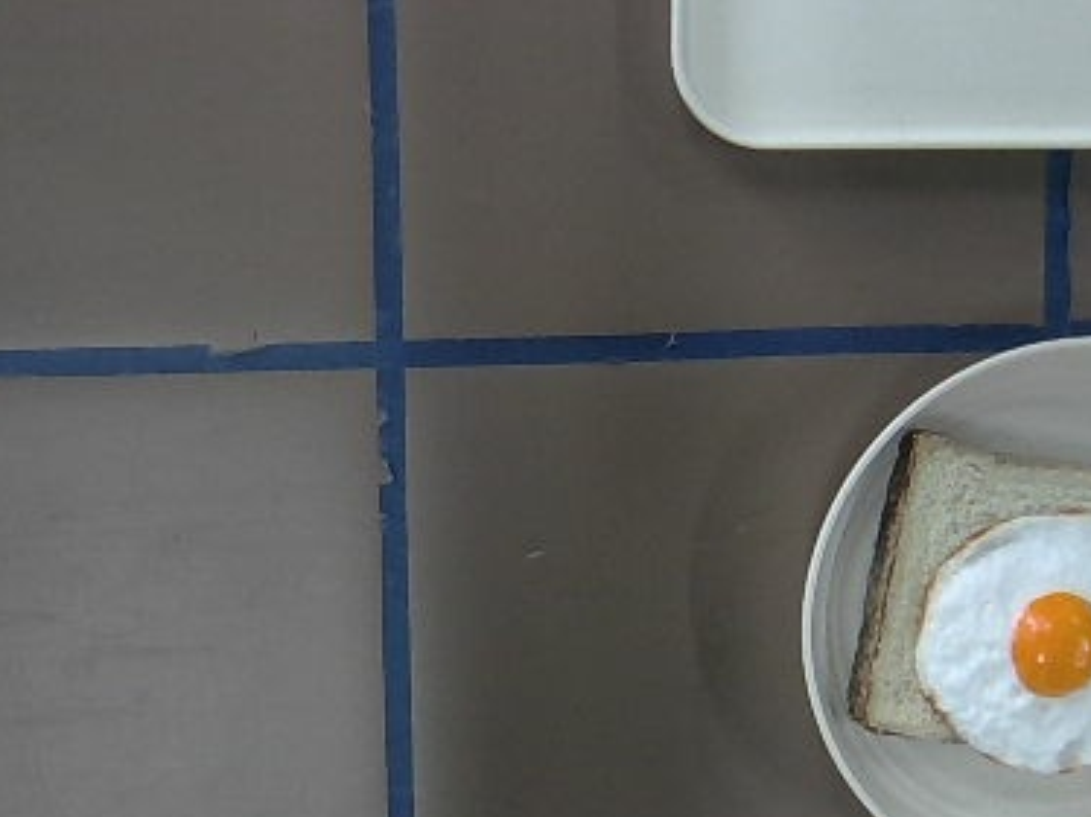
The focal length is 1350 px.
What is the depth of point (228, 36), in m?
0.471
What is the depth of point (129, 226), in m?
0.476
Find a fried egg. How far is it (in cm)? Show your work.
Pixel: (1048, 617)
Endpoints: (1047, 517), (1047, 771)
Span in the image = 771 - 517 = 254 px
Actual span: about 8.9 cm
Depth = focal length * actual span / span in the image = 1350 * 8.9 / 254 = 47.3 cm
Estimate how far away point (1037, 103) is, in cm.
47.7
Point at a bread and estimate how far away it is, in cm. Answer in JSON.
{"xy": [949, 488], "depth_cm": 47.0}
